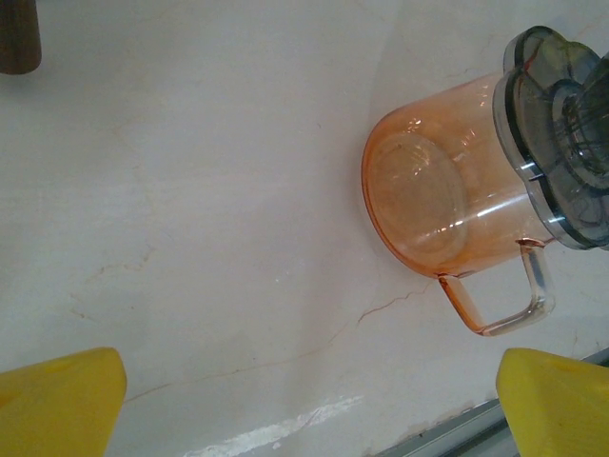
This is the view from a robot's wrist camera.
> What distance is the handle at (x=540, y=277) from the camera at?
14.9 cm
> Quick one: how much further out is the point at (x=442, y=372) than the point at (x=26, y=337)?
8.1 cm
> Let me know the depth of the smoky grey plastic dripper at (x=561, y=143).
14.1 cm
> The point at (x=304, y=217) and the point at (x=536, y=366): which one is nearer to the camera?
the point at (x=536, y=366)
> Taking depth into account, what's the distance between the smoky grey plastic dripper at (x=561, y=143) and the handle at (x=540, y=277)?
5.3 cm
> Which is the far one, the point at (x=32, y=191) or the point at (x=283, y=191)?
the point at (x=283, y=191)
